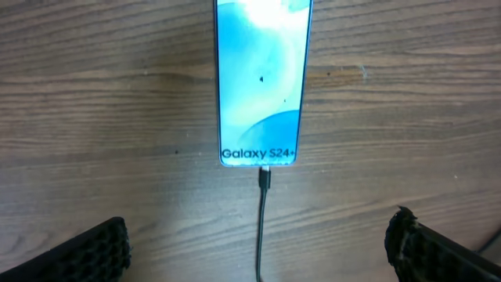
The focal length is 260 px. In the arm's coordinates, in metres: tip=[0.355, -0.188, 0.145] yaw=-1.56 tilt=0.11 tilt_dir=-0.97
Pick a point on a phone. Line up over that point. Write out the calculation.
Phone: at (261, 30)
Where the gripper would land: (235, 116)
Gap right in the image ≈ 0.022 m
Gap up in the image ≈ 0.072 m
Image right, in the arm's axes = (cos(yaw), sin(yaw)) = (cos(-1.56), sin(-1.56)) = (0.011, -1.000)
Image up, in the arm's axes = (-sin(yaw), cos(yaw)) = (1.000, 0.011)
Move = gap right × image right + gap up × image up = 0.022 × (0.011, -1.000) + 0.072 × (1.000, 0.011) = (0.072, -0.021) m
Goal = tip + move = (0.355, -0.188) + (0.072, -0.021) = (0.427, -0.209) m
Distance to move = √(0.072² + (-0.021)²) = 0.075 m
Lined up before the move (within 0.02 m)? 0.075 ≥ 0.02, so no
